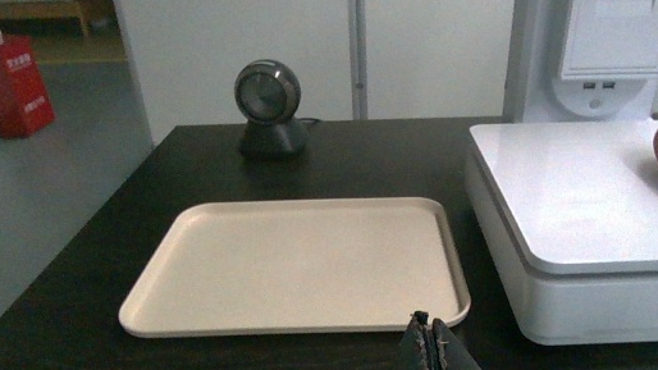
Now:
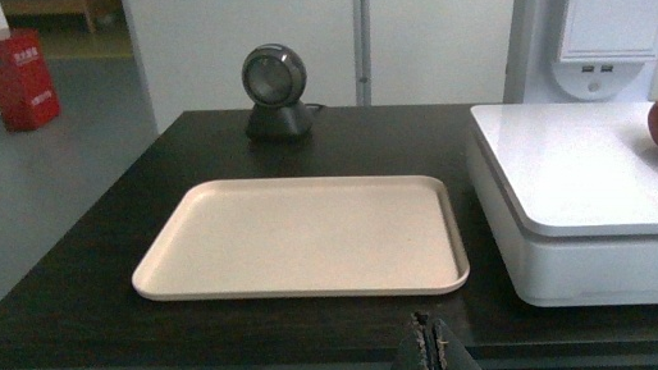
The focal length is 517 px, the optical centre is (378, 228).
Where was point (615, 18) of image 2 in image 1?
[617, 35]
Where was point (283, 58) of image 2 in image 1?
[276, 74]
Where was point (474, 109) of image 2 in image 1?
[472, 129]
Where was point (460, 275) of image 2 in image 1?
[460, 309]
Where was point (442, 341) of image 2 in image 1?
on the gripper
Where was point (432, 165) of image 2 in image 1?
[429, 185]
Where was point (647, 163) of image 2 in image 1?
[653, 190]
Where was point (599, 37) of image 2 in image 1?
[601, 54]
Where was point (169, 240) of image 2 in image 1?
[159, 269]
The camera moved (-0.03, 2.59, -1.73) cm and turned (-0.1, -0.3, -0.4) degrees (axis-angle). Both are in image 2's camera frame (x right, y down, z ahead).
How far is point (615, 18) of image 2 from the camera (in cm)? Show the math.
In image 1: (617, 35)
Lens distortion: small
Corrected for the turn = (617, 35) rotated by (0.1, 0.3, 0.4) degrees = (622, 35)
Shift in y = 35 - 18 = 17 px
Pixels from centre = 35 - 228 = -193 px
Depth = (focal length × move down - pixels from centre × move ahead) / shift = (517 × 2.59 - (-193) × (-1.73)) / 17 = (1339.03 - 333.89) / 17 = 1005.14 / 17 = 59.1 cm
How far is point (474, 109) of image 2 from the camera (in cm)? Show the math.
In image 1: (472, 129)
Lens distortion: small
Corrected for the turn = (472, 129) rotated by (0.1, 0.3, 0.4) degrees = (476, 129)
Shift in y = 129 - 109 = 20 px
Pixels from centre = 129 - 228 = -99 px
Depth = (focal length × move down - pixels from centre × move ahead) / shift = (517 × 2.59 - (-99) × (-1.73)) / 20 = (1339.03 - 171.27) / 20 = 1167.76 / 20 = 58.4 cm
